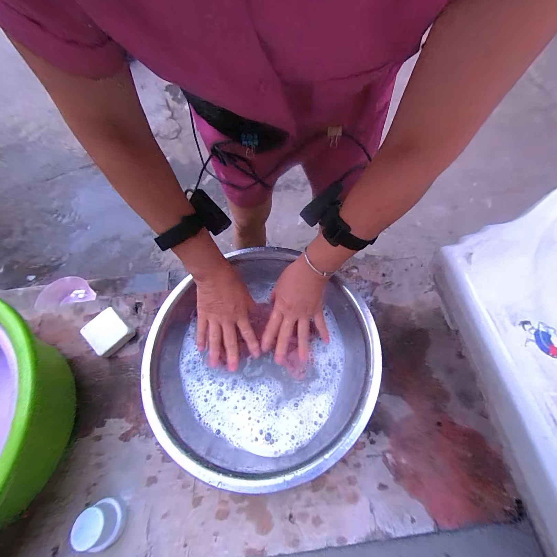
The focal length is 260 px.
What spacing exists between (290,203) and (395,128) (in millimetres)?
1141

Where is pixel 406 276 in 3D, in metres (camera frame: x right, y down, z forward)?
(0.284, -0.003, 0.568)

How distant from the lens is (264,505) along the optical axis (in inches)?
15.35

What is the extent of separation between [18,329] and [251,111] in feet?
1.457

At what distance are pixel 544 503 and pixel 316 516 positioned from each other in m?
0.276

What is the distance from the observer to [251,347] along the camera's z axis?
0.439 metres

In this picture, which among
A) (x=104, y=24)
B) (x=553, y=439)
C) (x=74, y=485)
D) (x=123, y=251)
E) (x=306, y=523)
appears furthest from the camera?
(x=123, y=251)

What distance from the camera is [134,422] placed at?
18.27 inches

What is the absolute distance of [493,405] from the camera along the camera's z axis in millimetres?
265

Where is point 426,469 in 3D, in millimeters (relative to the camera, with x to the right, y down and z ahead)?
(233, 300, 403)

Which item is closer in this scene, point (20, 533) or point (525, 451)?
point (525, 451)

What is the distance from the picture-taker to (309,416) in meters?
0.414

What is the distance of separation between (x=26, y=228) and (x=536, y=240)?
2049 millimetres

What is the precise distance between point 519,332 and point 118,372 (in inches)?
24.42

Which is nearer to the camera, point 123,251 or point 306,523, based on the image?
point 306,523

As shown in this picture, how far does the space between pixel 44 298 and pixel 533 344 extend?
3.001ft

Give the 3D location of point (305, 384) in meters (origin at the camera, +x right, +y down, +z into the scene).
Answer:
(0.046, 0.184, 0.443)

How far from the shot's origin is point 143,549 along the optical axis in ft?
1.206

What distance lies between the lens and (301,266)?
41.3 centimetres

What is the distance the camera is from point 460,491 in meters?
0.388

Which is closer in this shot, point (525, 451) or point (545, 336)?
point (525, 451)

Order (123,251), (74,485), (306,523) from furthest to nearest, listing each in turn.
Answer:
(123,251) > (74,485) > (306,523)

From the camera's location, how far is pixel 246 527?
1.219 ft
